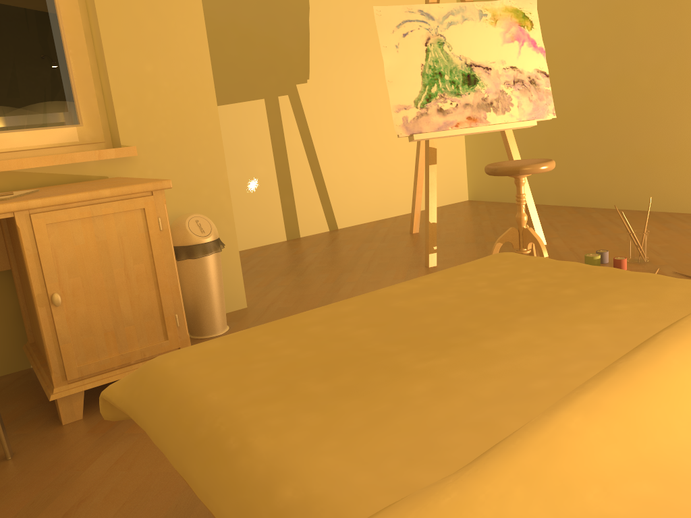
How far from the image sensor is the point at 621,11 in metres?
4.15

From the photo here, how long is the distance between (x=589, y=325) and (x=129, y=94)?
84.4 inches

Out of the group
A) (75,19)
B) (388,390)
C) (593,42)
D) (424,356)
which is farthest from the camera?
(593,42)

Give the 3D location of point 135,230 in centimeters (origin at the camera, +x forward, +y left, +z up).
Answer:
(196, 69, 9)

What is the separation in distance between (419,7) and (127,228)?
2.21 m

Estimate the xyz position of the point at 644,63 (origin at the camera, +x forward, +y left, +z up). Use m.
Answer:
(4.10, -2.04, 1.34)

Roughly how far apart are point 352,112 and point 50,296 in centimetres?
343

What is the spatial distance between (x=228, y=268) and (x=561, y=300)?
1.92 meters

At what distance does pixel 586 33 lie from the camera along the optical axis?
439cm

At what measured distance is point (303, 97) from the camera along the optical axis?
181 inches

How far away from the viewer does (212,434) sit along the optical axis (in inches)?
35.1

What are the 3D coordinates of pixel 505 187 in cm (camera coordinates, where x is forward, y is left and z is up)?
(532, -142, 63)

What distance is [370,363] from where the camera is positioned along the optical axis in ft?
3.45

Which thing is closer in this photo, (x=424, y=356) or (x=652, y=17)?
(x=424, y=356)

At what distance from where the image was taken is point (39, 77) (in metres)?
2.48

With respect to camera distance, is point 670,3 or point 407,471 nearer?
point 407,471

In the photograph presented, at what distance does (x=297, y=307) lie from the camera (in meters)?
2.89

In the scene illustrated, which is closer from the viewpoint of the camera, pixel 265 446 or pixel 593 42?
pixel 265 446

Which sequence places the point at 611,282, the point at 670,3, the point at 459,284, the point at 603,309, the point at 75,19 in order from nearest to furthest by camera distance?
the point at 603,309
the point at 611,282
the point at 459,284
the point at 75,19
the point at 670,3

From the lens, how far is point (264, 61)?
14.3ft

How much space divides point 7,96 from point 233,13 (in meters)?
2.14

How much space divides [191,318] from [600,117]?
3421mm

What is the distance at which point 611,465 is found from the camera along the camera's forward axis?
65 centimetres
